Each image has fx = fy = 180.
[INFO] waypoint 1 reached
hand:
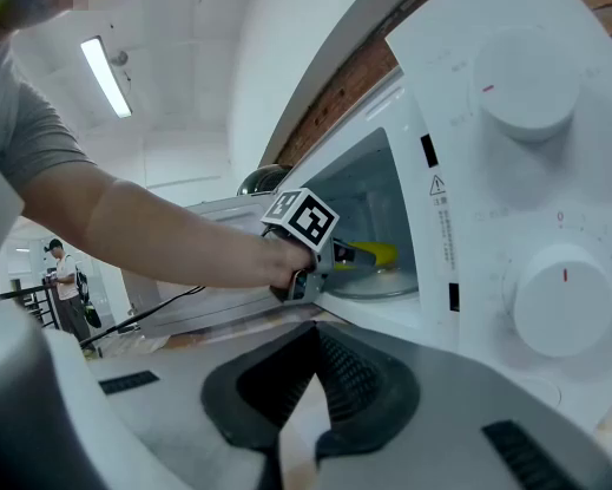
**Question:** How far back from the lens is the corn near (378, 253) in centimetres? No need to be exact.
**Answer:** 31

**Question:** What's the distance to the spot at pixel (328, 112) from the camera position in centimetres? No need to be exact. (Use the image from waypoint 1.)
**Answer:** 57

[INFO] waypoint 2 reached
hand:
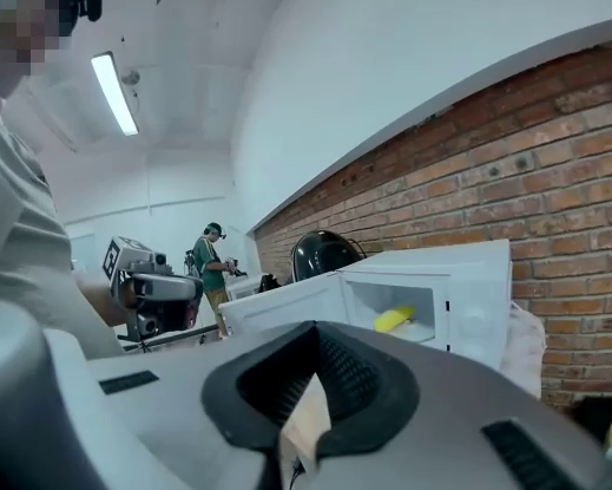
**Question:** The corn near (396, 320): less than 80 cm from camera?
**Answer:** yes

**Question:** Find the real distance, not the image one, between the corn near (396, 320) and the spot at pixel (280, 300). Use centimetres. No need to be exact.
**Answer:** 34

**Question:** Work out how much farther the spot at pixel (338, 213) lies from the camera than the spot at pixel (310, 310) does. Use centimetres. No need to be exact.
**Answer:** 43

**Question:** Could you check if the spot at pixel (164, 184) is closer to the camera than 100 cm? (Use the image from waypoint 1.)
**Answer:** no

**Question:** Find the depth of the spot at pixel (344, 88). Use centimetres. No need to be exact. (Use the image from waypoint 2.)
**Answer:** 53

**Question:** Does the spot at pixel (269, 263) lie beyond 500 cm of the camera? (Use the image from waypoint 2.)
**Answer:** no

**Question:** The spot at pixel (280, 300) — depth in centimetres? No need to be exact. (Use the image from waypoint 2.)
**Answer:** 48

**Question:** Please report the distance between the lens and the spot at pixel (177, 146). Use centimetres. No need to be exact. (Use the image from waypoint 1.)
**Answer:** 226

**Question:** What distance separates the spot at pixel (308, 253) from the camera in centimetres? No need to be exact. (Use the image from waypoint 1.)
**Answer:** 25

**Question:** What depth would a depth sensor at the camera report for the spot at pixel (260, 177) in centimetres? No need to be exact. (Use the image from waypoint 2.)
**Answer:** 153

